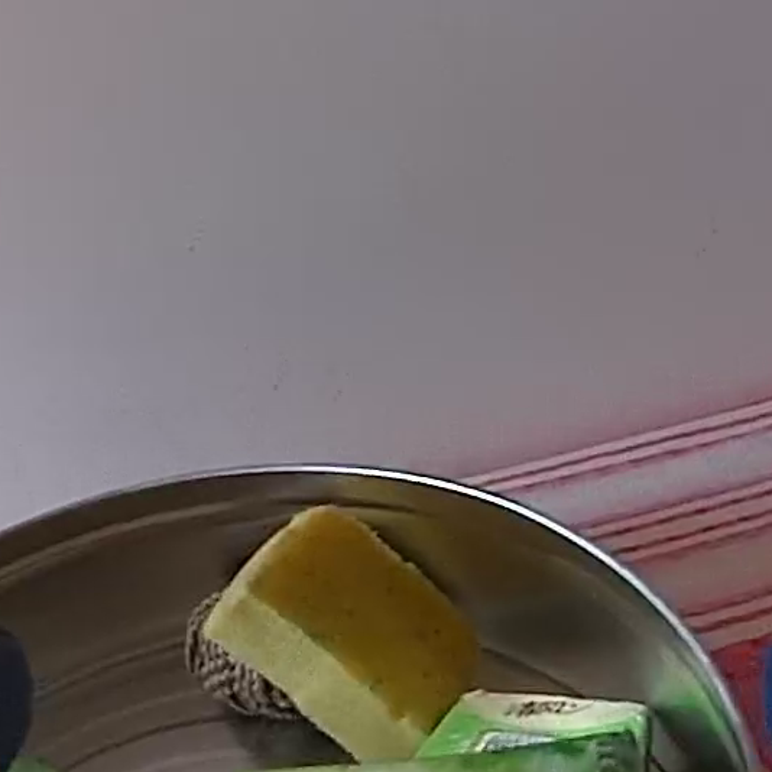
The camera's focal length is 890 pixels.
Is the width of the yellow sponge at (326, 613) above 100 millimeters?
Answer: No.
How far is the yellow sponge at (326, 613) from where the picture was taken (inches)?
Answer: The camera is 8.1 inches from the yellow sponge at (326, 613).
